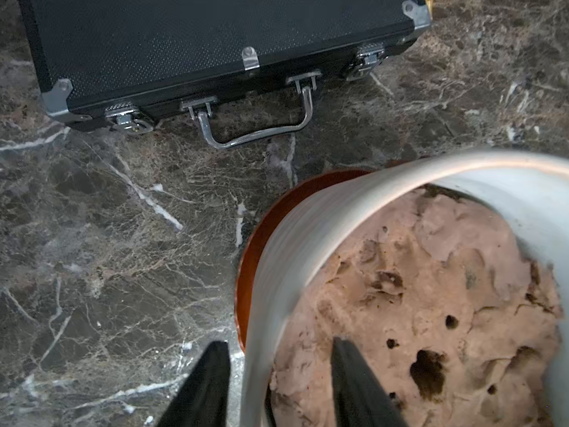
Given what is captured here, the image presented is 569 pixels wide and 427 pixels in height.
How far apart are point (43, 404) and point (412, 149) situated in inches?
16.11

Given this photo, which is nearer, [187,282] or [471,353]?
[471,353]

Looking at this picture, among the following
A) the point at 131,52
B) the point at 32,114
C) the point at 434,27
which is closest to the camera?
the point at 131,52

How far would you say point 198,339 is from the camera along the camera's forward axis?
0.880 feet

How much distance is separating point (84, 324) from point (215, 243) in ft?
0.443

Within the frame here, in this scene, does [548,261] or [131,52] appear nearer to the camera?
[548,261]

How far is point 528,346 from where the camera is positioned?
13.7 centimetres

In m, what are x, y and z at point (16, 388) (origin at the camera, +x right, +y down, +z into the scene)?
(-0.237, 0.145, 0.252)

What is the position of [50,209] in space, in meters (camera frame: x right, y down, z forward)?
(-0.212, -0.003, 0.250)

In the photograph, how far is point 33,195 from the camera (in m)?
0.248

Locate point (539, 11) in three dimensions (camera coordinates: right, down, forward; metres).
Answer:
(0.274, -0.204, 0.292)

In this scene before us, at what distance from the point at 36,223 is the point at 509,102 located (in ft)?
1.569

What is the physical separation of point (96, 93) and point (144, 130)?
0.181ft

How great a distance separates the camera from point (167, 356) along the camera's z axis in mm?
266

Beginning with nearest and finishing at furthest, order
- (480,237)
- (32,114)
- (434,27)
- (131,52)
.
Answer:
(480,237) < (131,52) < (32,114) < (434,27)

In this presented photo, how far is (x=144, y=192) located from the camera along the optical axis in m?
0.259

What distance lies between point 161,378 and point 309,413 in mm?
201

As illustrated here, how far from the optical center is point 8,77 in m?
0.242

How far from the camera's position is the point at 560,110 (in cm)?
30.0

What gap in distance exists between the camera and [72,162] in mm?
251

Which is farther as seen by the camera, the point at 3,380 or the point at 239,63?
the point at 3,380

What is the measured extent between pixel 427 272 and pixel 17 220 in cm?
32.7

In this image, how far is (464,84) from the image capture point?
11.29 inches
